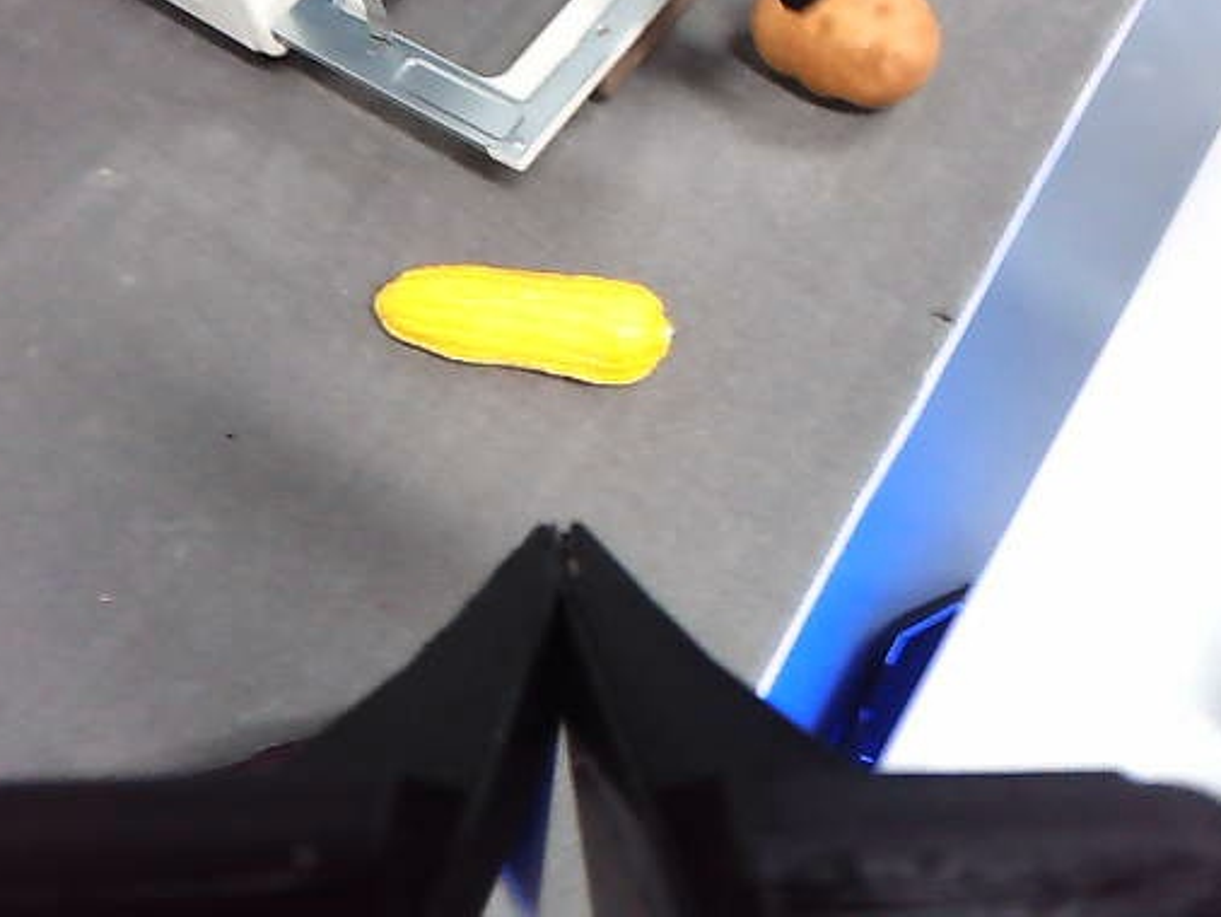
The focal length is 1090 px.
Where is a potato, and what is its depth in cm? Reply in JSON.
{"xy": [848, 34], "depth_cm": 51.2}
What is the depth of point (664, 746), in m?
0.081
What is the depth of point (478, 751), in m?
0.081
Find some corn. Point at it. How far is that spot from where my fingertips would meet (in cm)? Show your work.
Where the fingertips would meet: pixel (567, 603), depth ≈ 12.3 cm
Corn: pixel (524, 319), depth ≈ 47.0 cm
Forward = object depth − fingertip depth = 47.0 − 12.3 = 34.7 cm
Right of the fingertips ≈ -1.6 cm
Down from the fingertips ≈ -3.8 cm
Distance = √(forward² + right² + down²) = √(34.7² + (-1.6)² + (-3.8)²) = 34.9 cm
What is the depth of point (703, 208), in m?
0.531
